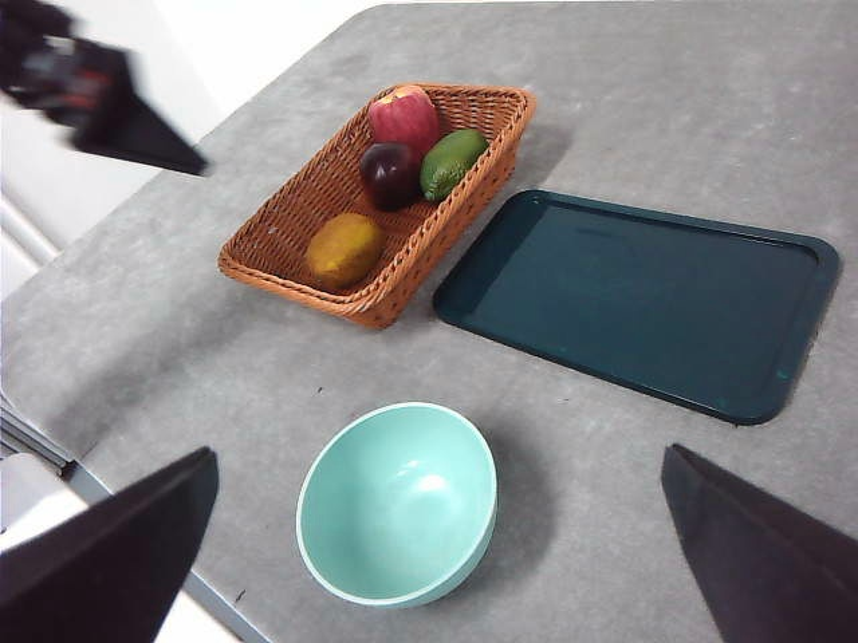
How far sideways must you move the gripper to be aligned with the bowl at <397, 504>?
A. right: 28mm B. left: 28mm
B.
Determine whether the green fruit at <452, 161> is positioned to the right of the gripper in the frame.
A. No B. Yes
B.
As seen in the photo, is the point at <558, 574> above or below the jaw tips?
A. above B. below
B.
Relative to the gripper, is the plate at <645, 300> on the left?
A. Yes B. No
B.
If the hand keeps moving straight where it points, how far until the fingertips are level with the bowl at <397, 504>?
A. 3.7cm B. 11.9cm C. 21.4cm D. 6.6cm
C.
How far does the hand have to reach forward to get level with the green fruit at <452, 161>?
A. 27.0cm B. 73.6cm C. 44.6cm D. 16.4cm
C.
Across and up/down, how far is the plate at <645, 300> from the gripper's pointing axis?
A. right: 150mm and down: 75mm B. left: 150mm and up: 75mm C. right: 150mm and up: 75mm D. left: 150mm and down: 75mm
A.
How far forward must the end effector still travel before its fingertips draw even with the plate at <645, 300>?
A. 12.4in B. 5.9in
A.
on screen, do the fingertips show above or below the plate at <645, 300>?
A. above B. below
B.
